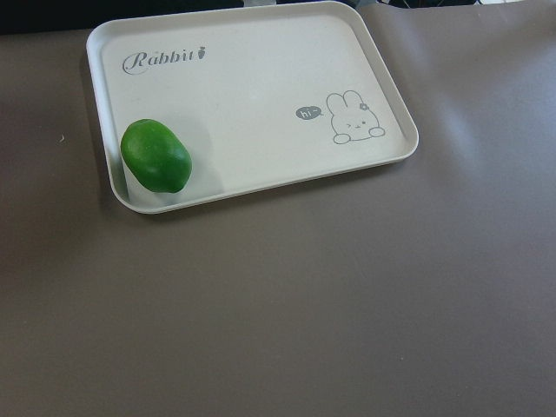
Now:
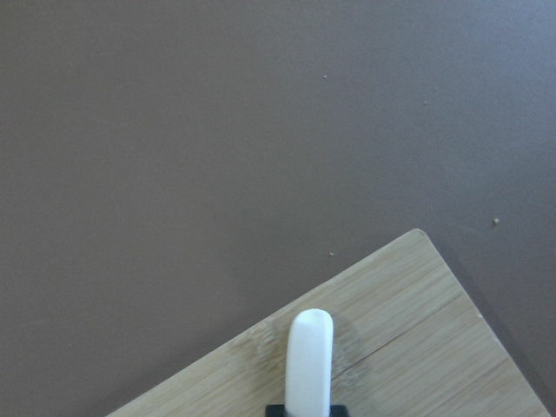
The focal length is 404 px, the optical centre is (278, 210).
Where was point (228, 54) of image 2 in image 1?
[347, 324]
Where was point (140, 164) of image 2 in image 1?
[280, 388]
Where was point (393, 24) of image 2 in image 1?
[450, 333]
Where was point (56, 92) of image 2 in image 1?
[240, 320]
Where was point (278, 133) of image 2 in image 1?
[368, 391]
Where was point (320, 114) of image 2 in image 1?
[395, 385]
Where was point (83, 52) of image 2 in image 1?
[261, 296]
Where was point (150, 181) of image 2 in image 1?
[285, 402]
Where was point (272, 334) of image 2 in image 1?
out of view
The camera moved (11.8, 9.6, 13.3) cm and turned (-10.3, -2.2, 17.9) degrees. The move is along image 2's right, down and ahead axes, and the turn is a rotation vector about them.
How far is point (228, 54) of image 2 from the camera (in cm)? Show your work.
In image 1: (347, 324)
Lens distortion: small
Corrected for the turn = (347, 324) rotated by (10.3, 2.2, -17.9) degrees = (381, 222)
Parallax in y = 222 − 54 = 168 px
Pixels from centre = 222 − 210 = 12 px
Depth = (focal length × move down − pixels from centre × move ahead) / parallax = (404 × 9.6 − 12 × 13.3) / 168 = (3878.4 − 159.6) / 168 = 3718.8 / 168 = 22.1 cm
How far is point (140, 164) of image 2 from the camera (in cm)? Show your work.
In image 1: (280, 388)
Lens distortion: small
Corrected for the turn = (280, 388) rotated by (10.3, 2.2, -17.9) degrees = (336, 297)
Parallax in x = 336 − 140 = 196 px
Pixels from centre = 336 − 278 = 58 px
Depth = (focal length × move right − pixels from centre × move ahead) / parallax = (404 × 11.8 − 58 × 13.3) / 196 = (4767.2 − 771.4) / 196 = 3995.8 / 196 = 20.4 cm
